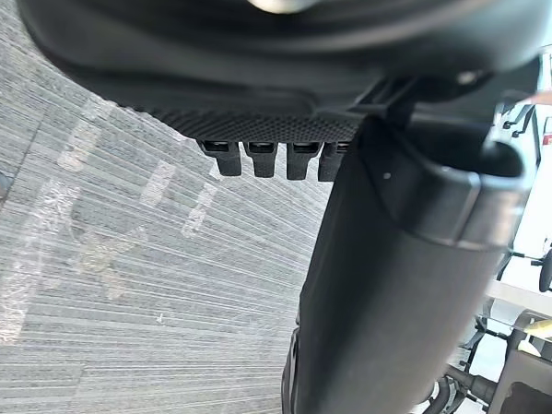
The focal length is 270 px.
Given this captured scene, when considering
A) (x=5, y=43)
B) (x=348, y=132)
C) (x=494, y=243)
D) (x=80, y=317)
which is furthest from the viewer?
(x=80, y=317)

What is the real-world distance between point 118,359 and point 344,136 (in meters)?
0.802

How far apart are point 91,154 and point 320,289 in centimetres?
63.9

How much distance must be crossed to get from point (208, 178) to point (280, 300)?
1.664ft

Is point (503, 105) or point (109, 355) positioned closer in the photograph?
point (503, 105)

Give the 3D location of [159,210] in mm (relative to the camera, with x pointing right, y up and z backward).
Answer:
(-273, -9, -663)

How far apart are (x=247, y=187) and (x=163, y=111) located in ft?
2.425

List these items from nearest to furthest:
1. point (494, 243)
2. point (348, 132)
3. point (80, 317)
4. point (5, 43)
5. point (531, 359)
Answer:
point (494, 243)
point (348, 132)
point (5, 43)
point (80, 317)
point (531, 359)

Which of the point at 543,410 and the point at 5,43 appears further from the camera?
the point at 543,410

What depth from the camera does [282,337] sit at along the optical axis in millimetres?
1000

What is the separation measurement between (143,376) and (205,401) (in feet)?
0.807

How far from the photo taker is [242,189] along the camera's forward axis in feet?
2.605

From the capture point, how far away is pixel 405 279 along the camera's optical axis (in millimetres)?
46

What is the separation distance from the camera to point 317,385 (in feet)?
0.199

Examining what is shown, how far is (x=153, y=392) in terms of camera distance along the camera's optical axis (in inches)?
28.60

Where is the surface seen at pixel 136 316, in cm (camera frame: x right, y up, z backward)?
(-33.8, -26.8, -67.1)

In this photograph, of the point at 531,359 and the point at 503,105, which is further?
the point at 531,359

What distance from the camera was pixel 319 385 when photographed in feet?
0.197

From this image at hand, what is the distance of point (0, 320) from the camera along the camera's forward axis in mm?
514

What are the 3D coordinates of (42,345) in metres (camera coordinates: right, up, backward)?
(-0.480, -0.285, -0.564)

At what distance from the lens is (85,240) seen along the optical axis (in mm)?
581

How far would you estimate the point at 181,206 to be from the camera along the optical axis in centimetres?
69.3

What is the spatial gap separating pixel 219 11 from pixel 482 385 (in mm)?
1371
